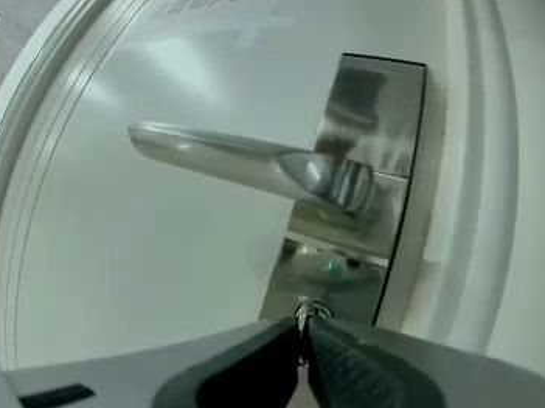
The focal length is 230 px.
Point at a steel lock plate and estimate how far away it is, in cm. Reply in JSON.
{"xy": [364, 200], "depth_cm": 9.2}
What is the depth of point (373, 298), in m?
0.121
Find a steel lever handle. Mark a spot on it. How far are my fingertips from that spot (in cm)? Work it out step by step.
Where the fingertips would meet: pixel (290, 315), depth: about 10.7 cm
Steel lever handle: pixel (225, 154), depth: about 9.7 cm
Ahead = object depth - fingertip depth = 9.7 - 10.7 = -1.0 cm
Right of the fingertips: about -2.7 cm
Down from the fingertips: about -7.5 cm
Straight-line distance = sqrt(ahead^2 + right^2 + down^2) = sqrt((-1.0)^2 + (-2.7)^2 + (-7.5)^2) = 8.0 cm
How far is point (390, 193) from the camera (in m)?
0.135
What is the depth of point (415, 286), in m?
0.121
